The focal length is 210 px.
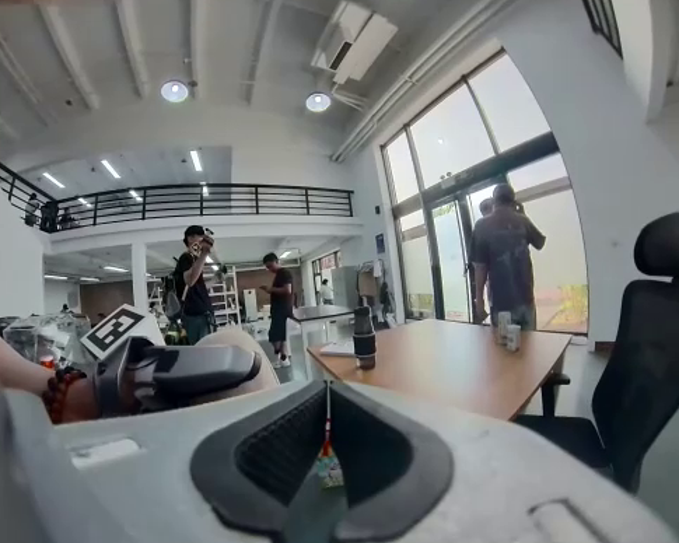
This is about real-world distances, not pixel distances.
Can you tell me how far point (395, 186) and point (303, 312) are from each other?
347.5cm

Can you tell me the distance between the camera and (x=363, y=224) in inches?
199.46

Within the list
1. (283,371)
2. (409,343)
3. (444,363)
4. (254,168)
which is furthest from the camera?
(254,168)

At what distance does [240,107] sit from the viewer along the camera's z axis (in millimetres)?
4110

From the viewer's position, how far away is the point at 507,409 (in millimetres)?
373

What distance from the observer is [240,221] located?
3848 millimetres

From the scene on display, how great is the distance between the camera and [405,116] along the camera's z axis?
3.536 meters

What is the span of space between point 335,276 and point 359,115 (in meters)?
4.200

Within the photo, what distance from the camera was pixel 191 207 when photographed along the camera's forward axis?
3601 millimetres

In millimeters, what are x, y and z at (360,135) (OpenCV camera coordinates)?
(499, -3096, 4318)

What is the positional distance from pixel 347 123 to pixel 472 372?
609.4 centimetres

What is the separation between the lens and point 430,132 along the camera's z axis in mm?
3379

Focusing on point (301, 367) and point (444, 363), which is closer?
point (444, 363)

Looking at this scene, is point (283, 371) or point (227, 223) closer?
point (283, 371)

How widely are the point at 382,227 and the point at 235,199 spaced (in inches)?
125.85

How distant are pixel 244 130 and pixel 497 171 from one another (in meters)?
5.220

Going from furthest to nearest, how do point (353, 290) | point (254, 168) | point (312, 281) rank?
point (312, 281) > point (353, 290) > point (254, 168)

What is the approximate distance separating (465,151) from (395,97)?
66.31 inches

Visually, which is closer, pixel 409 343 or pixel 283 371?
pixel 409 343

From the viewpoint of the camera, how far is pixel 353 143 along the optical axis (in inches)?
181.21

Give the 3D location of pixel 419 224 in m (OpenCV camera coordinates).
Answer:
(1.561, -0.915, 3.964)

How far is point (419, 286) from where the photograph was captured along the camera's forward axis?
4105 mm

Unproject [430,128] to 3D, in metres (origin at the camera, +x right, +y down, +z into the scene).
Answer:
(1.717, -2.669, 3.360)
